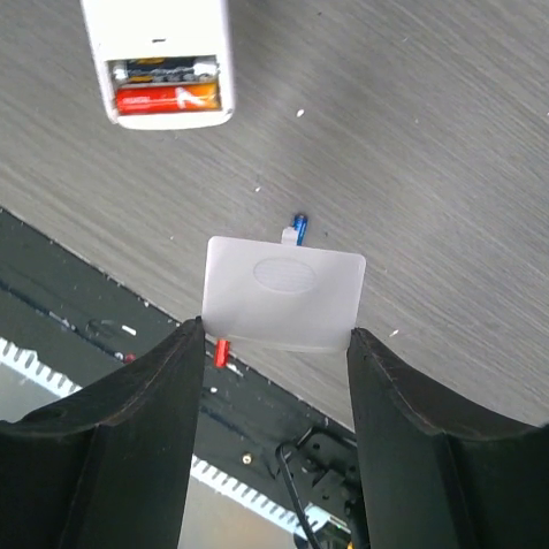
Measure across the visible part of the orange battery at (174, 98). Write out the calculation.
Physical size: about 4.2 cm
Opposite edges: (116, 102), (218, 96)
Size in pixels = sqrt((218 - 116)^2 + (102 - 96)^2) = 102 px
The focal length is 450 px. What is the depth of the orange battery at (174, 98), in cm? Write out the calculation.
Distance from the camera = focal length * physical size / size in pixels = 450 * 4.2 / 102 = 18.5 cm
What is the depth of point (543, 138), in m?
0.31
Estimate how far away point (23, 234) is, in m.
0.36
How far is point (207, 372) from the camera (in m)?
0.39
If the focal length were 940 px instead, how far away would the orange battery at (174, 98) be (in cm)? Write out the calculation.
Distance from the camera = focal length * physical size / size in pixels = 940 * 4.2 / 102 = 38.7 cm
